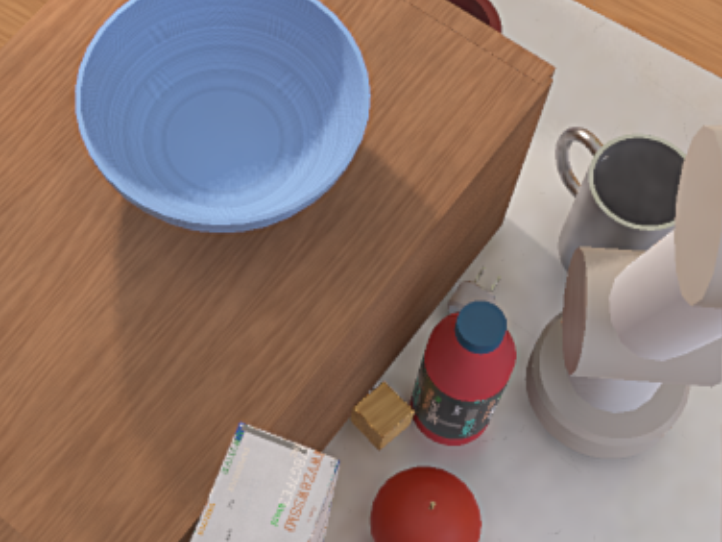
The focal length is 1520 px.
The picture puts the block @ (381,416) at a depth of 104.2 cm.
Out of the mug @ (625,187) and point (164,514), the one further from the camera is the mug @ (625,187).
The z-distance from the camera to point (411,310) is 102.3 cm.
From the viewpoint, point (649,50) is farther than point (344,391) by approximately 22.6 cm.
